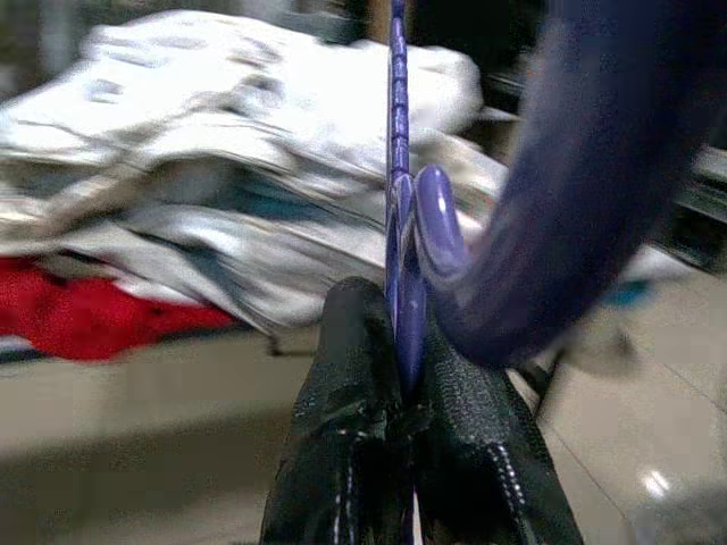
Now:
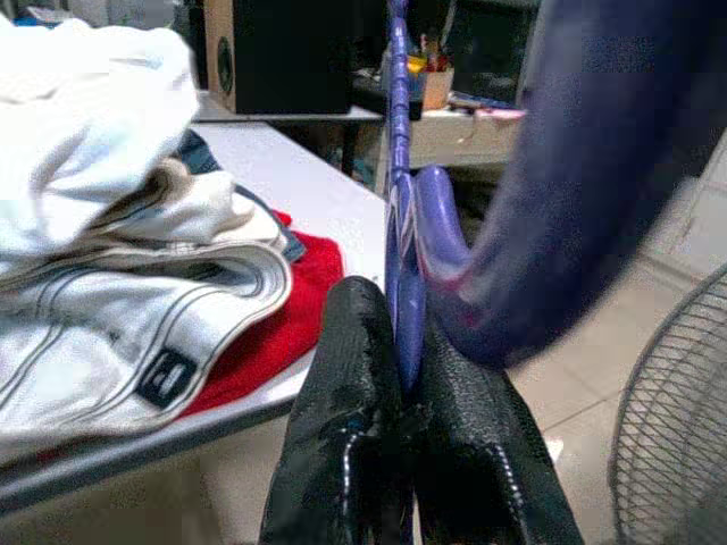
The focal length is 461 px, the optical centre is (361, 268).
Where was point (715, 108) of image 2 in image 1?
on the gripper
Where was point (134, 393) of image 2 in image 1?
hidden
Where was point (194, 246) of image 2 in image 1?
hidden
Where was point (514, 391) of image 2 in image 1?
on the gripper
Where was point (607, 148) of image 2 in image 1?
on the gripper
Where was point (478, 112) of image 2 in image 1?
hidden
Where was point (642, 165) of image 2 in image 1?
on the gripper
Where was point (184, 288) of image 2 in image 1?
hidden
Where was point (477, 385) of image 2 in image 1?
on the gripper
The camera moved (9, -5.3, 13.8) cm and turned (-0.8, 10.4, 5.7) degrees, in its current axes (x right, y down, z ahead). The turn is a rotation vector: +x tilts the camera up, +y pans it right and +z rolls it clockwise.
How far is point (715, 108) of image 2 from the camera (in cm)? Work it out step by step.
Match in image 1: it moves with the camera, so can't triangulate
Depth ≈ 3.8 cm
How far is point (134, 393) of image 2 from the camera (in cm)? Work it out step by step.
Match in image 1: hidden, so can't triangulate
Depth ≈ 24.0 cm
